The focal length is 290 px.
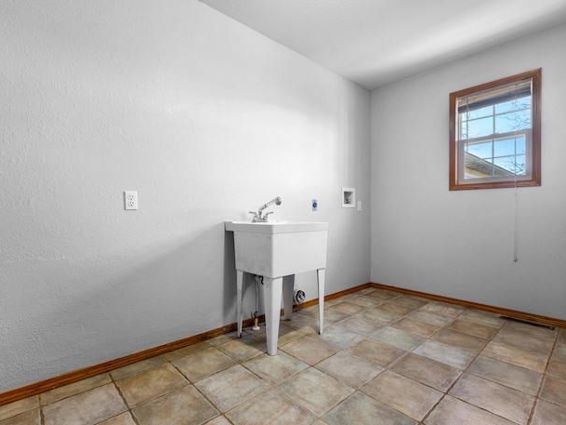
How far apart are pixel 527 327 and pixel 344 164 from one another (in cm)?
212

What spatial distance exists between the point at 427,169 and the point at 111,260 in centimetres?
298

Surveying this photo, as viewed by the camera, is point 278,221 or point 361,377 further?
point 278,221

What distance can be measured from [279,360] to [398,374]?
2.23 ft

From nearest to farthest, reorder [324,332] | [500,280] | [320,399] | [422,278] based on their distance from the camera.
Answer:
[320,399] < [324,332] < [500,280] < [422,278]

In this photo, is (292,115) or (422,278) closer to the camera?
(292,115)

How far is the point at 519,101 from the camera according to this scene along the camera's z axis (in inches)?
101

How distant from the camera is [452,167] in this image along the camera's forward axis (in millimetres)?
2910

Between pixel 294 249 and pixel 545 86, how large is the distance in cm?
246

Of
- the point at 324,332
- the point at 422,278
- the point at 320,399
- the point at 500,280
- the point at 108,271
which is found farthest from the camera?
the point at 422,278

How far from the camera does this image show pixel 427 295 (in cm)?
310

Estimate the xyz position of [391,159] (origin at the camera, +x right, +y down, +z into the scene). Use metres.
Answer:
(1.26, -0.61, 3.39)

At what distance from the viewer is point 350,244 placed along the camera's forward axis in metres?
3.33

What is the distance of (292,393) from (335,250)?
183 centimetres

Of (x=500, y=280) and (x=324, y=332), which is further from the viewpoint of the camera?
(x=500, y=280)

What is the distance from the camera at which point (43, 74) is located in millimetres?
1498

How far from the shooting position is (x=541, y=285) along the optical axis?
2.43 m

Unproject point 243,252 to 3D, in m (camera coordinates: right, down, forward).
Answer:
(-0.27, 0.28, 2.06)

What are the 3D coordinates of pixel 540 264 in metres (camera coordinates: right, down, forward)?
(2.14, 0.43, 2.43)

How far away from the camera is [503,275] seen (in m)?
2.62

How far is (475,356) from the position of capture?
183cm

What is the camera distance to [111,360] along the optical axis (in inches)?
66.9

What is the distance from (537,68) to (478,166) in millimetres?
875
